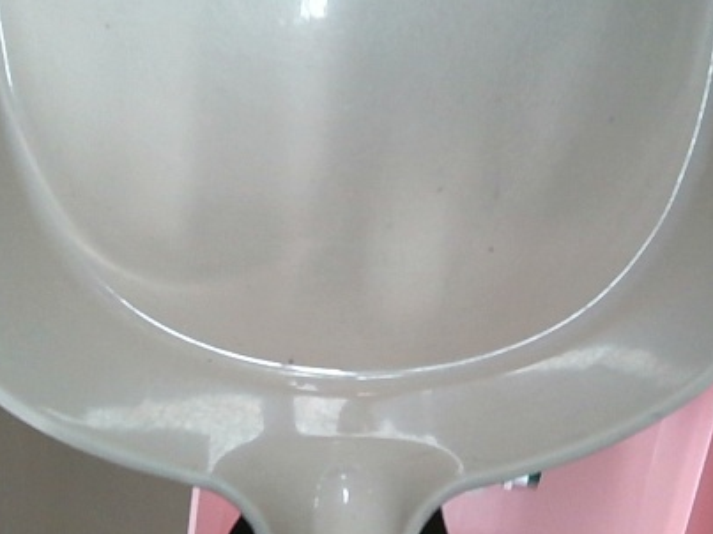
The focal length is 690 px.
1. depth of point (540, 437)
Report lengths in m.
Around 0.143 m
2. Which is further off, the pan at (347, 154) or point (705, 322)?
The pan at (347, 154)
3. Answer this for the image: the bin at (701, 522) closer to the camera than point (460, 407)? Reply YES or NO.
NO
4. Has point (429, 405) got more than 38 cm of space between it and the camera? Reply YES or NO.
NO
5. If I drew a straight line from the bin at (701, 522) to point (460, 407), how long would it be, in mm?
Around 341 mm
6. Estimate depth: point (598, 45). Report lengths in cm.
Around 18.9 cm
